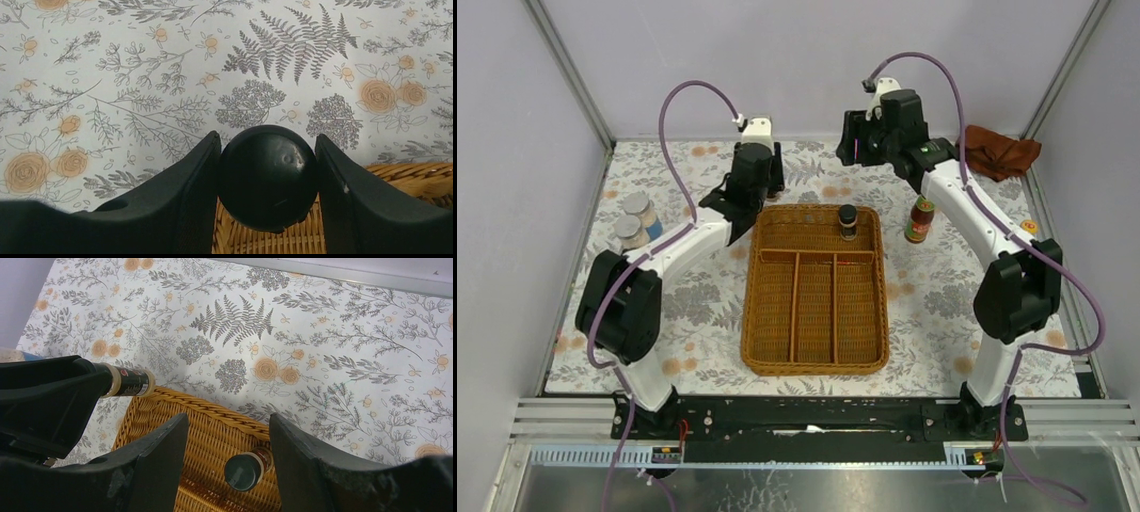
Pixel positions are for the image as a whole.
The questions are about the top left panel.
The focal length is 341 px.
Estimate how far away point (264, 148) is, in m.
0.133
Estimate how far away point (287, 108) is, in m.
0.360
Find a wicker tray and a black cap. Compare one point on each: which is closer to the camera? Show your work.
Wicker tray: at (452, 176), depth: about 28.5 cm
Black cap: at (268, 176), depth: about 13.1 cm
Comparison: 13.1 < 28.5
Closer: black cap
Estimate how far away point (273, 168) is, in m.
0.131
